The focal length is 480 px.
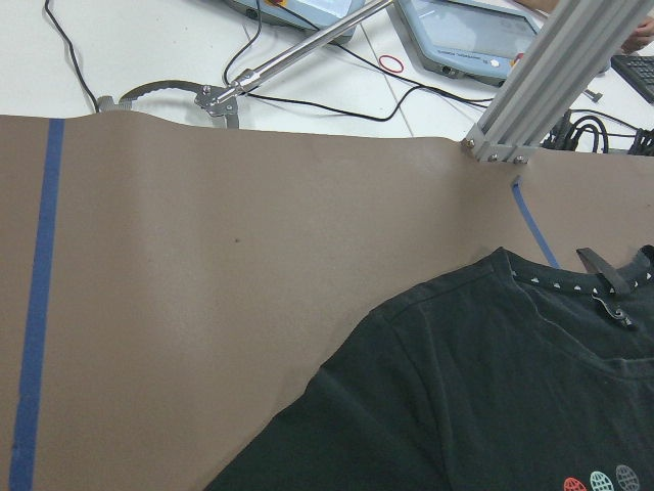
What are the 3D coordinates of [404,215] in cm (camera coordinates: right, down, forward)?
(6.5, -2.8, 40.5)

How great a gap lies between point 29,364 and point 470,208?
356 mm

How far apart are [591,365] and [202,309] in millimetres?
288

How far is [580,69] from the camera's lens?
0.40 meters

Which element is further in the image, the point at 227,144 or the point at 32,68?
the point at 32,68

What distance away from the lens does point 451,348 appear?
0.33m

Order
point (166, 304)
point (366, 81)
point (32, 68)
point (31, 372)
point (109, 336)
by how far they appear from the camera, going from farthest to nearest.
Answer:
point (366, 81), point (32, 68), point (166, 304), point (109, 336), point (31, 372)

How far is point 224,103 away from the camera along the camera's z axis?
1.796 feet

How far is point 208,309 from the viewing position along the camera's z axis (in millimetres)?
302

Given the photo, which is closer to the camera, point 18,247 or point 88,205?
point 18,247

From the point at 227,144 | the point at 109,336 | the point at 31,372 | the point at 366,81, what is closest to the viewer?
the point at 31,372

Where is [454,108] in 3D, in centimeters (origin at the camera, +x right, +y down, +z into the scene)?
(19.4, -21.3, 72.7)

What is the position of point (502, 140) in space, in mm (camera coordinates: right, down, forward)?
(169, -104, 459)

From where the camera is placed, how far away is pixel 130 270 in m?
0.30

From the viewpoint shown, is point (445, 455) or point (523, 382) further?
point (523, 382)

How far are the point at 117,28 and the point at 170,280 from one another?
1.504 feet

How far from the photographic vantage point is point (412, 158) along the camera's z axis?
452 millimetres

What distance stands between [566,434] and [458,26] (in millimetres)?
737

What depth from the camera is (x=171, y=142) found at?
37.4 cm

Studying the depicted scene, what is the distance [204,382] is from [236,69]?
47.7 centimetres

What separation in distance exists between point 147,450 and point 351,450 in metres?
0.11

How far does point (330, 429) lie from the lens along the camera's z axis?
0.28 m

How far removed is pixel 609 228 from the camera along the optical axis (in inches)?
18.86
